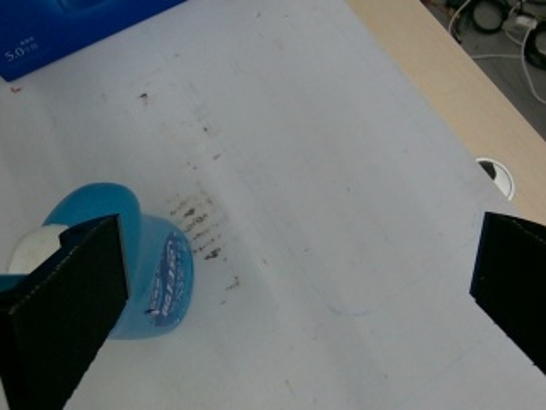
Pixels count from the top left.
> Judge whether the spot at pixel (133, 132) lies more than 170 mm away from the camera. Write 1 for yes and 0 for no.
1
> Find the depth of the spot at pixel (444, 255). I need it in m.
0.343 m
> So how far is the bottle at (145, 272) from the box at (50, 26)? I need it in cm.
29.4 cm
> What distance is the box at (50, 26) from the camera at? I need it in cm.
34.8 cm
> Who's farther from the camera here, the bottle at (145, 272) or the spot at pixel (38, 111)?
The spot at pixel (38, 111)
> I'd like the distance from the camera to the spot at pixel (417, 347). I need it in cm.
32.1 cm
